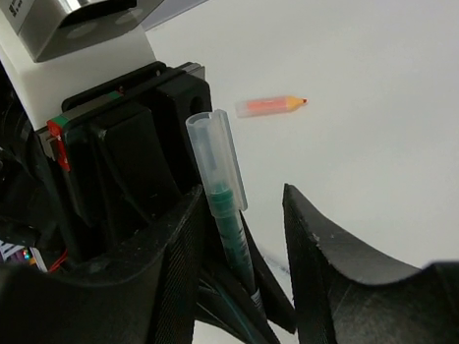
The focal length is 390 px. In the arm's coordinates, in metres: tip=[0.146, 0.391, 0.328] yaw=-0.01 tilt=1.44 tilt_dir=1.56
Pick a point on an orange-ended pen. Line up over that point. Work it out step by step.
Orange-ended pen: pixel (280, 104)
Going straight down, the gripper lands at: (243, 205)
Error right in the picture ≈ 0.041 m
Error up in the picture ≈ 0.282 m
Picture right, in the arm's axes = (cos(yaw), sin(yaw)) = (cos(-0.01), sin(-0.01)) = (1.000, -0.010)
Picture up, in the arm's axes = (-sin(yaw), cos(yaw)) = (0.010, 1.000)
Move = error right × picture right + error up × picture up = 0.041 × (1.000, -0.010) + 0.282 × (0.010, 1.000) = (0.044, 0.282) m
Target = tip + move = (0.146, 0.391) + (0.044, 0.282) = (0.190, 0.673) m
Length of the move = √(0.044² + 0.282²) = 0.285 m
Lined up before the move (within 0.02 m)? 0.285 ≥ 0.02, so no
